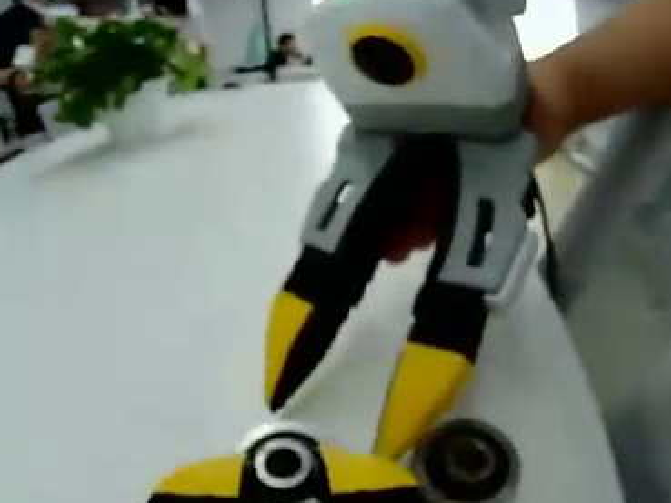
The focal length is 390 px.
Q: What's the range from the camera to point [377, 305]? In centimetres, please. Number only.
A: 22.4
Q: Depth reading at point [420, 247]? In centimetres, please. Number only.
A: 19.2
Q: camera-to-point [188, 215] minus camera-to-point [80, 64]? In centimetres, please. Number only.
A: -18.1
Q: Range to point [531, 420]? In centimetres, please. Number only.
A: 14.8
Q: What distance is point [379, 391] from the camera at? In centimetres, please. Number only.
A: 16.7
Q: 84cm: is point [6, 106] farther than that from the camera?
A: Yes
